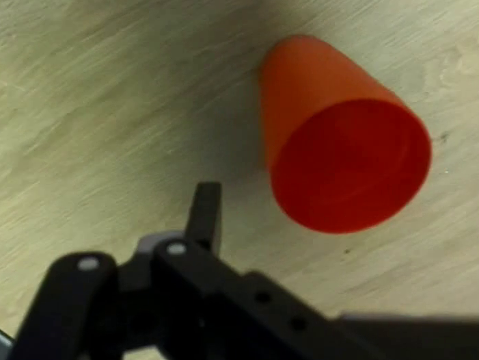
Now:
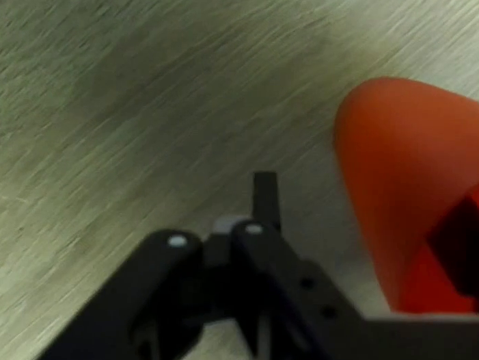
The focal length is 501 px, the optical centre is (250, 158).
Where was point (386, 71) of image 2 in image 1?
[304, 30]
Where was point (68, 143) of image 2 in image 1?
[60, 49]
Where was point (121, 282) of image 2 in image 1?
on the gripper
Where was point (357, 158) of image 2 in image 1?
[268, 89]
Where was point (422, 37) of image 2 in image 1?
[333, 9]
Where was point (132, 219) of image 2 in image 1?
[101, 114]
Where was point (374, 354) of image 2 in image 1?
on the gripper
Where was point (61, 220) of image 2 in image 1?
[46, 107]
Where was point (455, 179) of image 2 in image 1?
[312, 106]
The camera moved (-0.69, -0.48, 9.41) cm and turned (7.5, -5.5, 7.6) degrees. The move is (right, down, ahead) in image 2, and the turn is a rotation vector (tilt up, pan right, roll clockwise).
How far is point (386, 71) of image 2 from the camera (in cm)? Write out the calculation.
In image 1: (304, 30)
Lens distortion: small
Corrected for the turn = (304, 30) rotated by (-7.5, 5.5, -7.6) degrees = (338, 88)
Disparity in x = 338 - 386 = -48 px
Pixels from centre = 338 - 250 = 88 px
Depth = (focal length * move right - pixels from centre * move ahead) / disparity = (501 * (-0.69) - 88 * 9.41) / (-48) = (-345.69 - 828.08) / (-48) = -1173.77 / (-48) = 24.5 cm
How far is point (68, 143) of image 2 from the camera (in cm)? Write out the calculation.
In image 1: (60, 49)
Lens distortion: small
Corrected for the turn = (60, 49) rotated by (-7.5, 5.5, -7.6) degrees = (108, 140)
Disparity in x = 108 - 68 = 40 px
Pixels from centre = 108 - 250 = -142 px
Depth = (focal length * move right - pixels from centre * move ahead) / disparity = (501 * (-0.69) - (-142) * 9.41) / 40 = (-345.69 - (-1336.22)) / 40 = 990.53 / 40 = 24.8 cm
